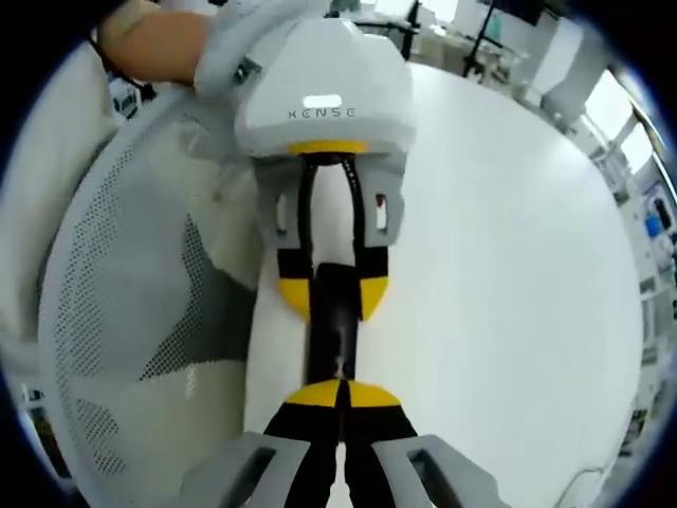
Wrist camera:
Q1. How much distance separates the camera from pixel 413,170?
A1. 0.244 m or so.

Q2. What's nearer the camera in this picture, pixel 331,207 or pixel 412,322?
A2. Pixel 412,322 is closest.

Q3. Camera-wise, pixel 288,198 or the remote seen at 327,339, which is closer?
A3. Pixel 288,198 is nearer.

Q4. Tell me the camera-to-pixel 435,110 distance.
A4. Roughly 0.297 m from the viewpoint.

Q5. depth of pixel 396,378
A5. Maybe 0.176 m.

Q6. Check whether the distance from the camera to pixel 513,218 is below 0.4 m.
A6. yes

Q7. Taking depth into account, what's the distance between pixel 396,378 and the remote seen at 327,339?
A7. ~0.071 m

